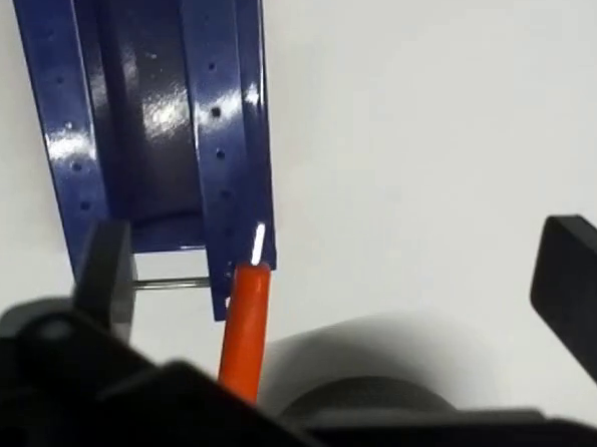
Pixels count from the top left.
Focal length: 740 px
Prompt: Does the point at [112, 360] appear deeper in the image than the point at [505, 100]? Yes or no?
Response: No

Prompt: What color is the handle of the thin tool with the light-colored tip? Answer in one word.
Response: Orange

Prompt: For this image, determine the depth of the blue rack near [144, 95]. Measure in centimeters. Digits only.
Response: 39.9

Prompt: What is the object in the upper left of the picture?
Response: A blue metal rack or frame

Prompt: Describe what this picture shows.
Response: A robot gripper's dark fingers frame a white surface with a shiny blue metal piece with holes in it and an orange-handled object with a thin, bright tip.

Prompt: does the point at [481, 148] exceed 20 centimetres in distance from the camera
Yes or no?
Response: Yes

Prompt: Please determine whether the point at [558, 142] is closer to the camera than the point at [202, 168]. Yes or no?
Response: No

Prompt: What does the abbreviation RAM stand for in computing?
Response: Random access memory

